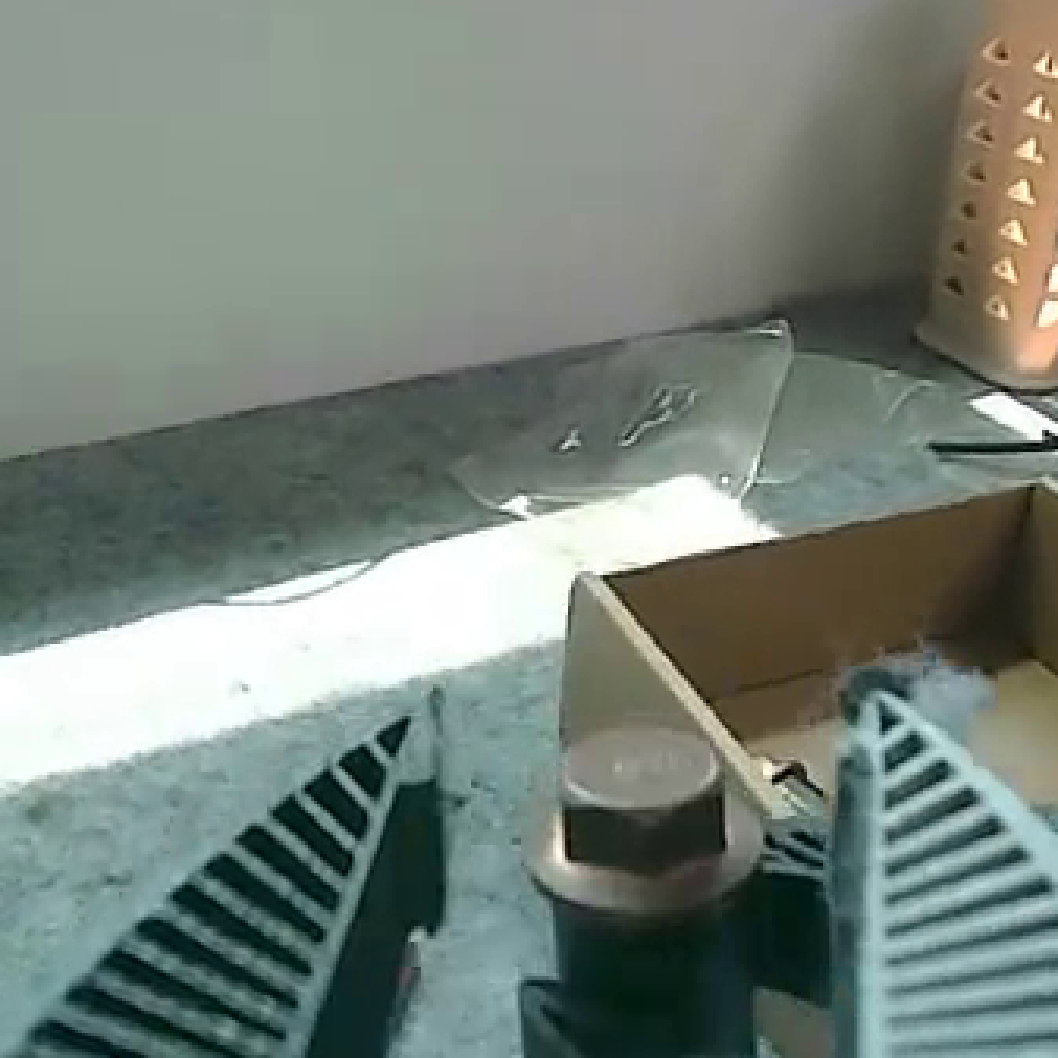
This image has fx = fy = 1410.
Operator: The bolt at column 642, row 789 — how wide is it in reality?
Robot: 1.5 cm.
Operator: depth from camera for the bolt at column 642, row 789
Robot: 12.6 cm.
